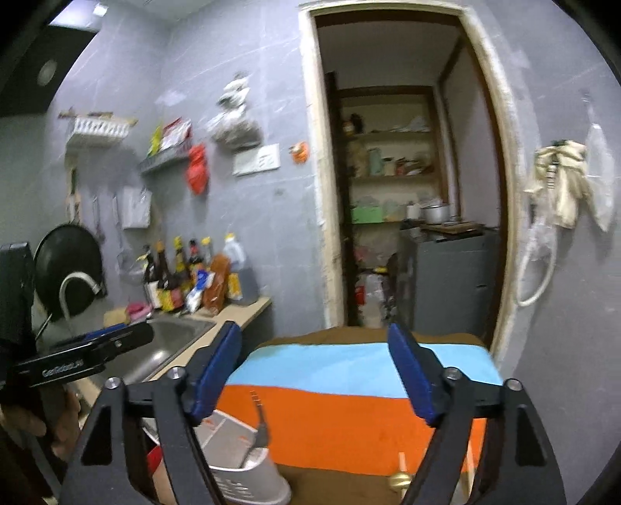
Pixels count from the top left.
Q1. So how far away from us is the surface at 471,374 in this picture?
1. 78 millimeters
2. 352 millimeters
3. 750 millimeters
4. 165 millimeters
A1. 2

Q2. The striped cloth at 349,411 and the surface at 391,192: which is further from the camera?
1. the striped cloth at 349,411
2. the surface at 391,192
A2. 2

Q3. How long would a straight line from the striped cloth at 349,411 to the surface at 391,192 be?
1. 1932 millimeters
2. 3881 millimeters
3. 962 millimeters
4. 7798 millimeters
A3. 1

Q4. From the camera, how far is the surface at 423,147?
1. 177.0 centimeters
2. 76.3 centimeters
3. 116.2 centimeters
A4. 1

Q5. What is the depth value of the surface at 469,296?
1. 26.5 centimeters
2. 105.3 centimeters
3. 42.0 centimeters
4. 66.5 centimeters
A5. 2

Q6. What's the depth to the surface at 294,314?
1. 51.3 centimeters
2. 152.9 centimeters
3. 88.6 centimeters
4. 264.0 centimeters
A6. 3

